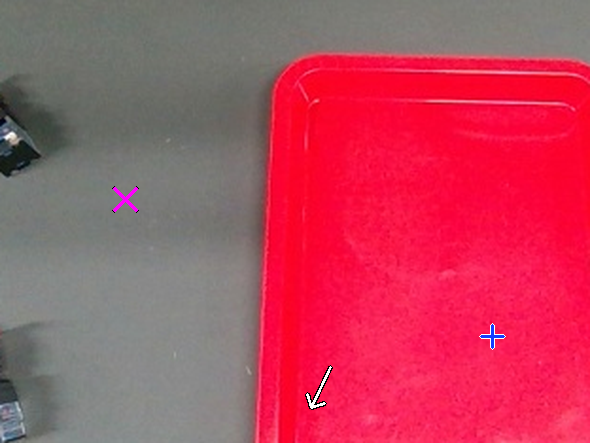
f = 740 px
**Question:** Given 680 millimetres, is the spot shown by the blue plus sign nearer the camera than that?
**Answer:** yes

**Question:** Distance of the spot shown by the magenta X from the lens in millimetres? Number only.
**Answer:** 571

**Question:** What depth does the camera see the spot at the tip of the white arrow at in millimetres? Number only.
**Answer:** 513

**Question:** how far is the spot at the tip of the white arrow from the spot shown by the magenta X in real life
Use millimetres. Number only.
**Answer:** 207

